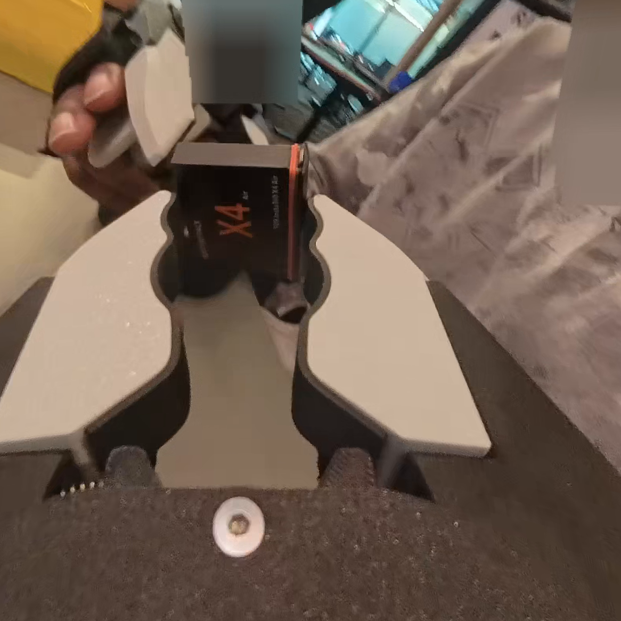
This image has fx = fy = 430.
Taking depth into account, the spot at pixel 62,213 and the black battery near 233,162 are 24.1 cm apart.
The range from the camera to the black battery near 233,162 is 11.7 cm.
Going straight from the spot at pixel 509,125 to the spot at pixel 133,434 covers 36.2 cm.
